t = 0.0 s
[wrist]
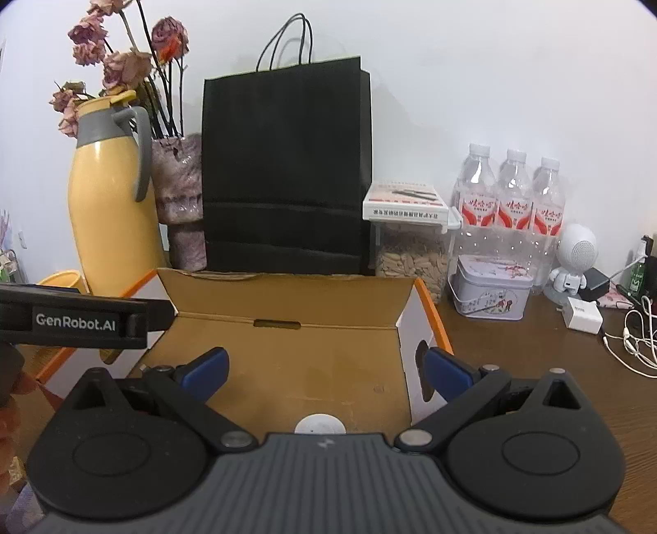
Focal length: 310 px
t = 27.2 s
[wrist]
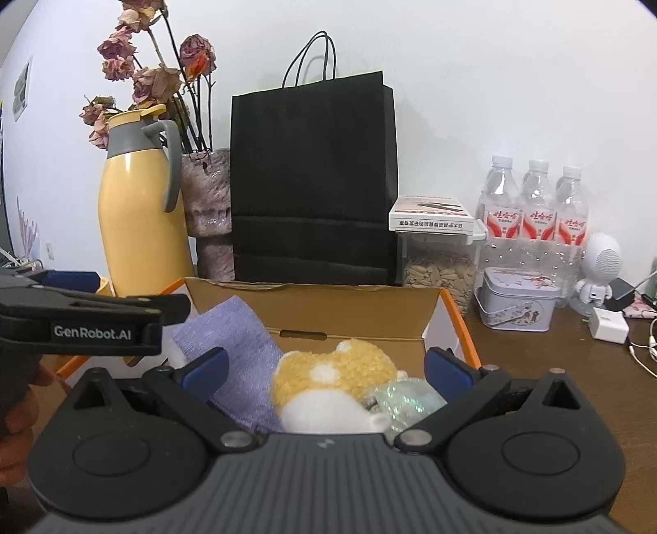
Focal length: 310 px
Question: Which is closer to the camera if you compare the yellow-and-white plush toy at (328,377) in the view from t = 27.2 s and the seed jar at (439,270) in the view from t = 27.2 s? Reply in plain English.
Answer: The yellow-and-white plush toy is closer.

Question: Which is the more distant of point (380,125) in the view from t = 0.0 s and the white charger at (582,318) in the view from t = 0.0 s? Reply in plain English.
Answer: I think point (380,125) in the view from t = 0.0 s.

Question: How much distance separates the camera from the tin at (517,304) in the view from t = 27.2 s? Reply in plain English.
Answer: 34.3 cm.

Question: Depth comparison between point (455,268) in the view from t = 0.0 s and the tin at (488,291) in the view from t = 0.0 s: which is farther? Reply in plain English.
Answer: The farther one is point (455,268) in the view from t = 0.0 s.

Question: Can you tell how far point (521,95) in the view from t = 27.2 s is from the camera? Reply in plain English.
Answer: About 35.3 cm.

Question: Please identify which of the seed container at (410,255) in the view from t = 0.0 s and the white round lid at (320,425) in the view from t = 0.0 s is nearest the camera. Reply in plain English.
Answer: The white round lid, it seems.

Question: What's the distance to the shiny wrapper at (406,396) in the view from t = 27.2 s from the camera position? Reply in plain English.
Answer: About 19.5 cm.

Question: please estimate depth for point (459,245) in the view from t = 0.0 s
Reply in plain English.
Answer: It's 43.3 cm away.

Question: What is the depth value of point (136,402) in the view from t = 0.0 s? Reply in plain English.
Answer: About 7.3 cm from the camera.

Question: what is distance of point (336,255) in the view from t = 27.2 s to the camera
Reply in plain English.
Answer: Its depth is about 43.5 cm.

